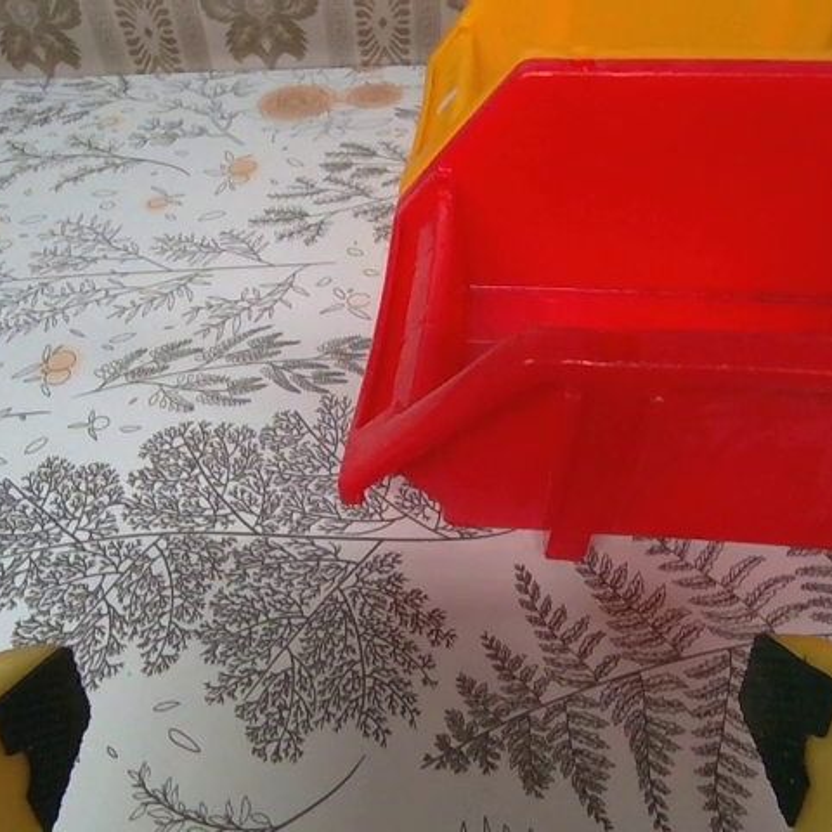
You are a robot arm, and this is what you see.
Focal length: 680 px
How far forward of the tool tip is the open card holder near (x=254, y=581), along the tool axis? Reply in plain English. I can't spot any open card holder.
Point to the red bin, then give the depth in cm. (x=659, y=416), 13.3 cm
